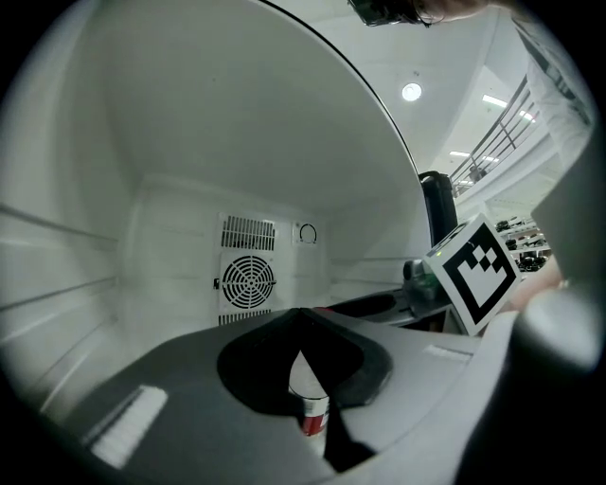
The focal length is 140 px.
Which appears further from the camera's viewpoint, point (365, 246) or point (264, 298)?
point (365, 246)

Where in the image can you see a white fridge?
[190, 142]

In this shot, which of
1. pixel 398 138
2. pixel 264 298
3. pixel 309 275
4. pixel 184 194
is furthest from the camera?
pixel 309 275

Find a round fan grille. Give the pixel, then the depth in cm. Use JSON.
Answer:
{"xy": [249, 281], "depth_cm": 20.3}

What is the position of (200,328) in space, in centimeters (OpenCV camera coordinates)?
(-13.8, 12.8, 15.9)

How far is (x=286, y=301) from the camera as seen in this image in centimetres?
25.1

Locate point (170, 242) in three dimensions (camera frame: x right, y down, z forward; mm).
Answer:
(-167, 6, 151)

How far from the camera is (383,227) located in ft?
0.748

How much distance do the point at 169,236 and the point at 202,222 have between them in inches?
1.90

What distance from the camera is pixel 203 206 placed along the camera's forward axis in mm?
182

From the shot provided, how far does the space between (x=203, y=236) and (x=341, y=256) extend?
255 mm

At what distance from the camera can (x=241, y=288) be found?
0.197 m

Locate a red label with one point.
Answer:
(311, 424)

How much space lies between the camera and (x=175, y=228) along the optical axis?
157 mm

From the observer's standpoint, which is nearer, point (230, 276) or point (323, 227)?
point (230, 276)

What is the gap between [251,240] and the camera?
0.737ft

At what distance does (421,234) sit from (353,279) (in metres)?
0.147

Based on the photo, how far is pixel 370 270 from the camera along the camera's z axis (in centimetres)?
24.0

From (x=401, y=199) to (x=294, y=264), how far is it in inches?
8.88

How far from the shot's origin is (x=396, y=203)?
0.695ft
